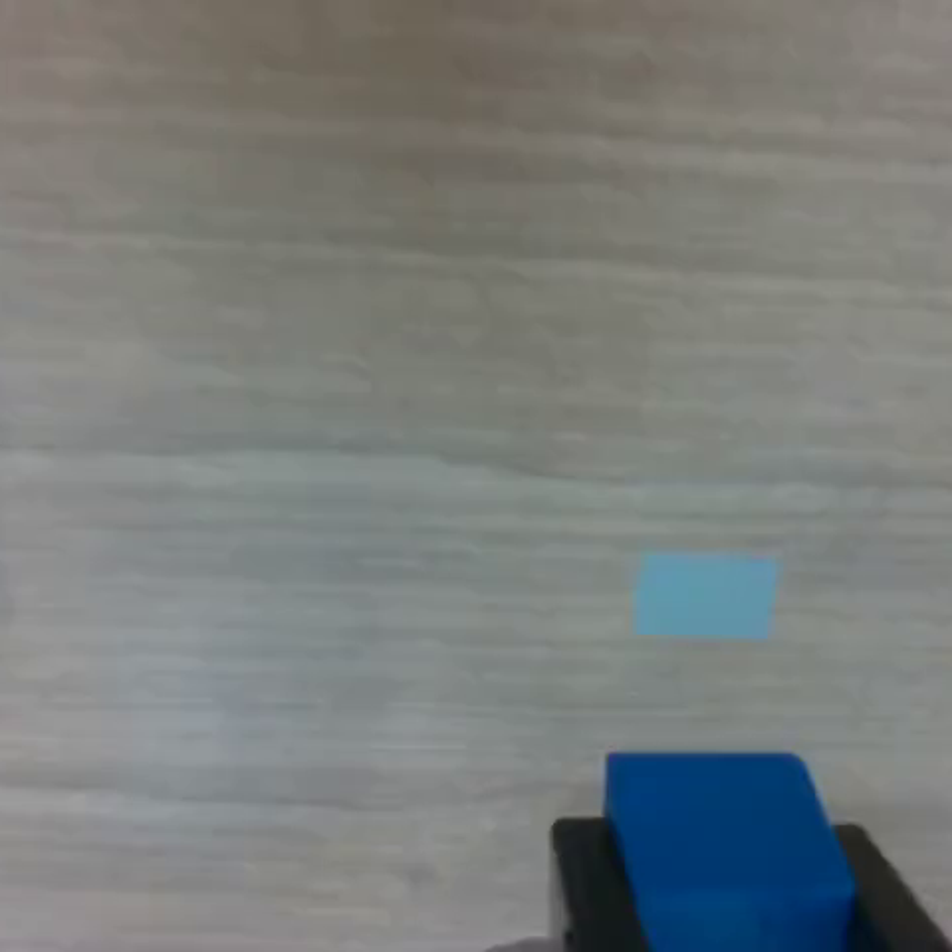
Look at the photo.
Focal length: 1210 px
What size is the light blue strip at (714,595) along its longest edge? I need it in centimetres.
2.7 cm
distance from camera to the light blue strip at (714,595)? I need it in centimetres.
24.2 cm
